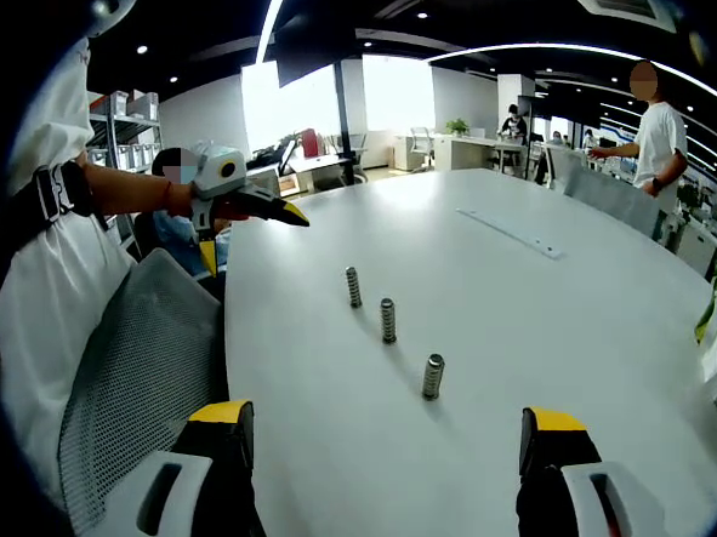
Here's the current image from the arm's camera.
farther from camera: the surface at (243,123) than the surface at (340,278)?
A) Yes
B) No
A
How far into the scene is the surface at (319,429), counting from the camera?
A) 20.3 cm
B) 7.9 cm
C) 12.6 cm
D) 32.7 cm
A
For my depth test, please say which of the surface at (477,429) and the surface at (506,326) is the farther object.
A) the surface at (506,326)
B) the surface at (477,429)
A
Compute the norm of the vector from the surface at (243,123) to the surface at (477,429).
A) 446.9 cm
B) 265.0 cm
A
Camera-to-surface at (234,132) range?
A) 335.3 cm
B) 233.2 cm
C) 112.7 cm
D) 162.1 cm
A
